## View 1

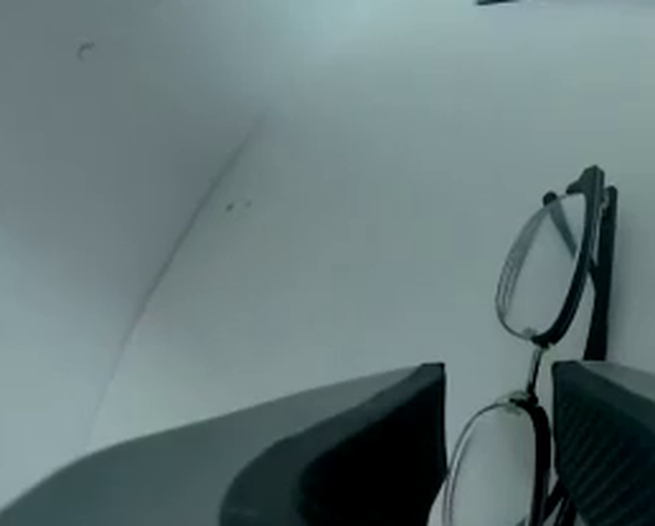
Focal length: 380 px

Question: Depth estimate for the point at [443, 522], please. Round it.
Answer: approximately 0.12 m

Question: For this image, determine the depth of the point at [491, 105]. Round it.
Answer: approximately 0.18 m

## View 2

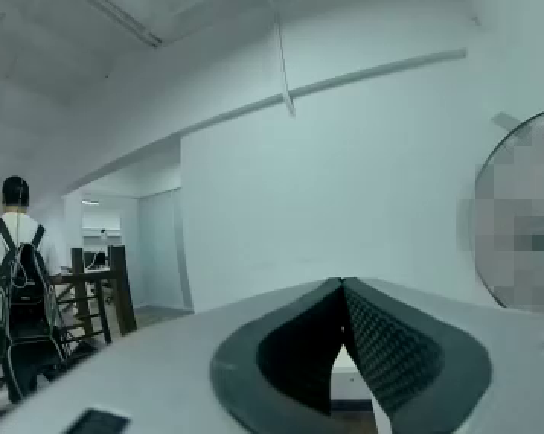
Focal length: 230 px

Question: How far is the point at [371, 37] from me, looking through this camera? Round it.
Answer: approximately 1.16 m

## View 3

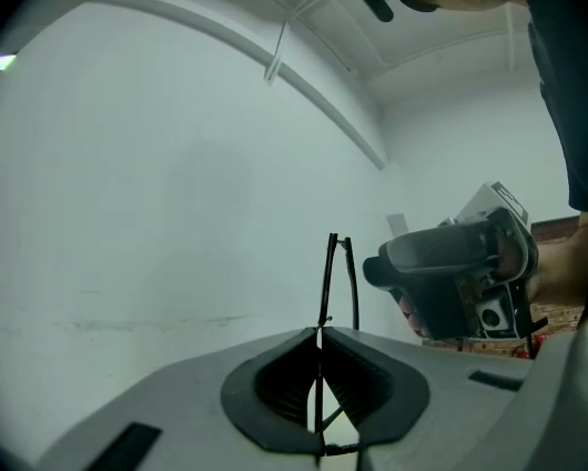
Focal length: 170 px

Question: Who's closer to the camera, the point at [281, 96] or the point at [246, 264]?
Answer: the point at [246, 264]

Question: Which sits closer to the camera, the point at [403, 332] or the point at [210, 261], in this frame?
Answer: the point at [210, 261]

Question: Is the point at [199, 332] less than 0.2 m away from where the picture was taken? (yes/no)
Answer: no

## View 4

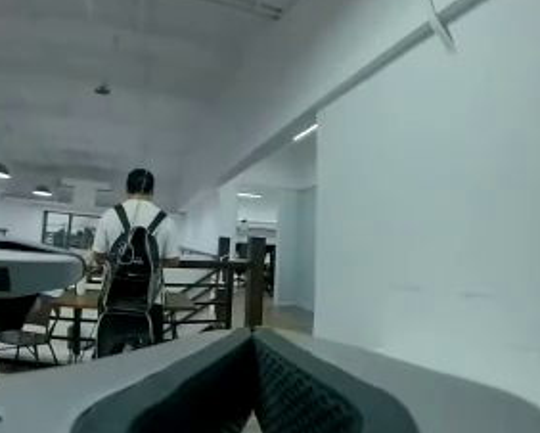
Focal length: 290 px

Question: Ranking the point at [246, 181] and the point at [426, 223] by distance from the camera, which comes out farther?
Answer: the point at [246, 181]

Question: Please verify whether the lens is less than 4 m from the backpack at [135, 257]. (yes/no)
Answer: yes

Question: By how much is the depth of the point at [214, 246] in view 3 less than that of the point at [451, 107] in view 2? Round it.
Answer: 0.56 m

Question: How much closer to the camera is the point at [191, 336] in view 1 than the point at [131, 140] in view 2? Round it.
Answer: 2.01 m

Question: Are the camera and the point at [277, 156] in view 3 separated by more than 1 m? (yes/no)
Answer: no

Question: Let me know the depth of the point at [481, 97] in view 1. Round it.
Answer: approximately 0.19 m

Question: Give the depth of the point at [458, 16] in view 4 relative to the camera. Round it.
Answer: approximately 0.93 m

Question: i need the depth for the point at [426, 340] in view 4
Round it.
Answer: approximately 1.07 m

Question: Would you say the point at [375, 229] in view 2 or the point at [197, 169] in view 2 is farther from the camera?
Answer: the point at [197, 169] in view 2

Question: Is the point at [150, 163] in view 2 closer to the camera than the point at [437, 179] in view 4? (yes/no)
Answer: no

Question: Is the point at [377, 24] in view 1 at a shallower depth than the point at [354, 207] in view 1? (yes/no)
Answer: no

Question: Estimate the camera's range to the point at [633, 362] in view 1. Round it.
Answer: approximately 0.10 m

